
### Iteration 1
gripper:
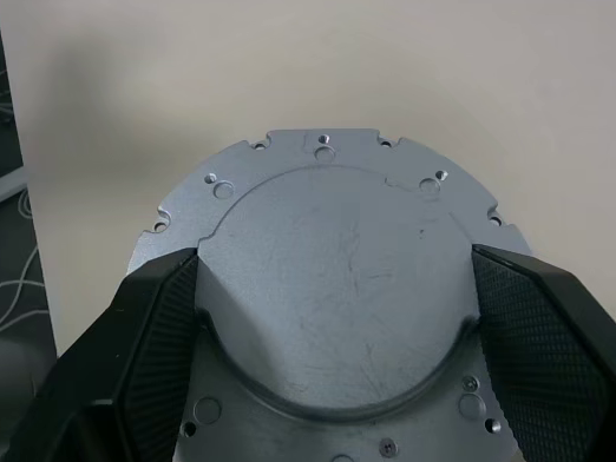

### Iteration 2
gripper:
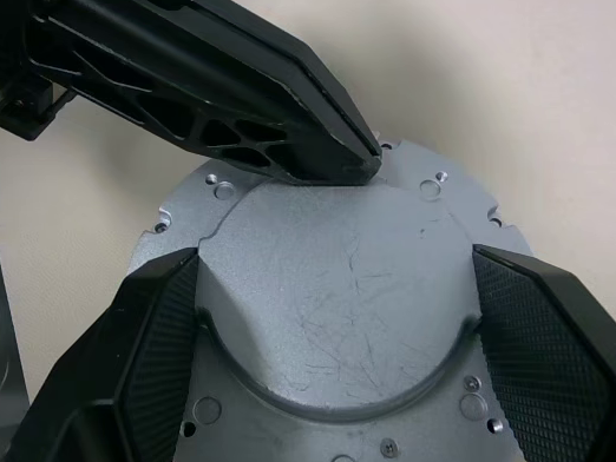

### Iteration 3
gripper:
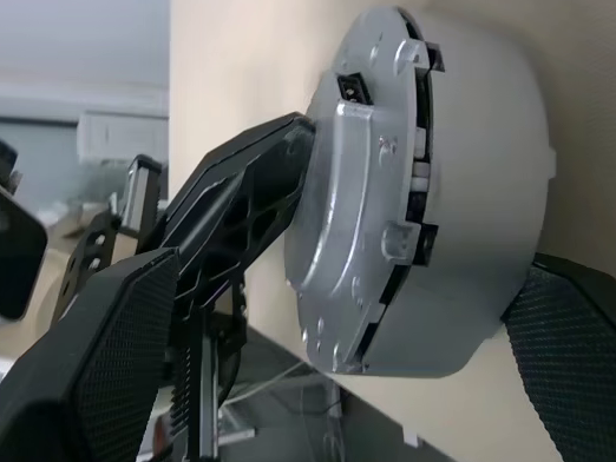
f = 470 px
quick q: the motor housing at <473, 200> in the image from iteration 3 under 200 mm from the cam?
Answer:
Yes.
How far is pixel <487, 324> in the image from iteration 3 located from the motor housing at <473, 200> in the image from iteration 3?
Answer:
26 mm.
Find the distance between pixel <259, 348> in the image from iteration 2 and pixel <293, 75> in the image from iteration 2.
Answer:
52 mm.
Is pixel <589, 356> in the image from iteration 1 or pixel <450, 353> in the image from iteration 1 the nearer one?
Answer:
Pixel <589, 356> in the image from iteration 1.
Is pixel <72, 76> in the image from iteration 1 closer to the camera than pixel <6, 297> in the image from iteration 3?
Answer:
No.
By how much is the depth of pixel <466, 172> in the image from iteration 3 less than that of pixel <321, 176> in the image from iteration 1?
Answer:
29 mm.
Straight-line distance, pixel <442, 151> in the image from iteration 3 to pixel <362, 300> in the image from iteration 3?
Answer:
30 mm.
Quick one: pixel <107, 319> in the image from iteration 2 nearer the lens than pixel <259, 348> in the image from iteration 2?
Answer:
Yes.
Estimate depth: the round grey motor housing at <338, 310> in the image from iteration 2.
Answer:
93 mm.
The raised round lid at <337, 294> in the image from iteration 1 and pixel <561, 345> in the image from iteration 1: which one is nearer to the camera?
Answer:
Pixel <561, 345> in the image from iteration 1.
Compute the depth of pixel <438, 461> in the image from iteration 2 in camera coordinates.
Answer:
84 mm.
